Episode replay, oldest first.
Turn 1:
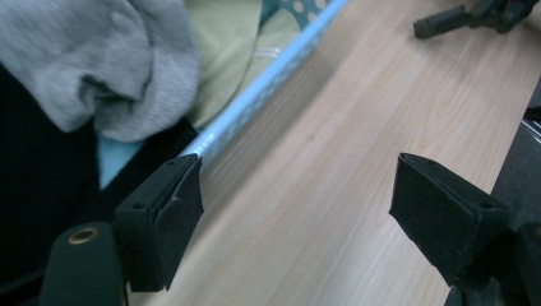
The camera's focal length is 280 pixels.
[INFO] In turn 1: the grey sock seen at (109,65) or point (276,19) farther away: Point (276,19)
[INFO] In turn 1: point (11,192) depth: 15.5 centimeters
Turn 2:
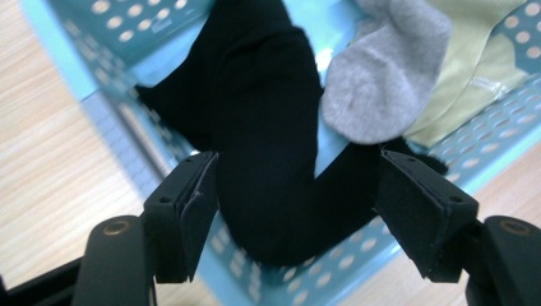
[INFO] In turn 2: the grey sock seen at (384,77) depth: 20.2 centimeters
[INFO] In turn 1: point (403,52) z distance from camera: 25.9 centimeters
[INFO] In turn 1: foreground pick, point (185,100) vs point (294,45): Point (294,45)
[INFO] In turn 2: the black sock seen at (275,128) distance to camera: 20.5 centimeters
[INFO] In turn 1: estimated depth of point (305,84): 22.6 centimeters
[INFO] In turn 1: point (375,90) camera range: 24.0 centimeters
